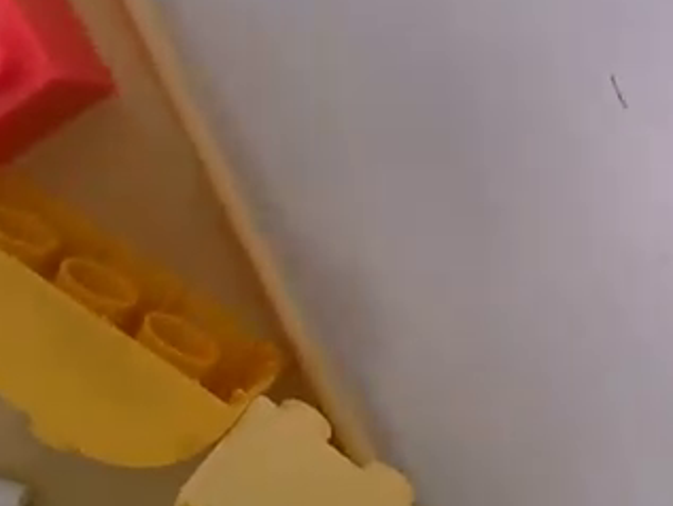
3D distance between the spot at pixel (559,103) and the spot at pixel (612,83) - 0.9 cm.
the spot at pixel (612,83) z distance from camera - 13.1 cm.
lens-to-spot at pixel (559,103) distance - 13.3 cm.
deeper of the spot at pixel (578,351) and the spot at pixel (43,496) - The spot at pixel (43,496).
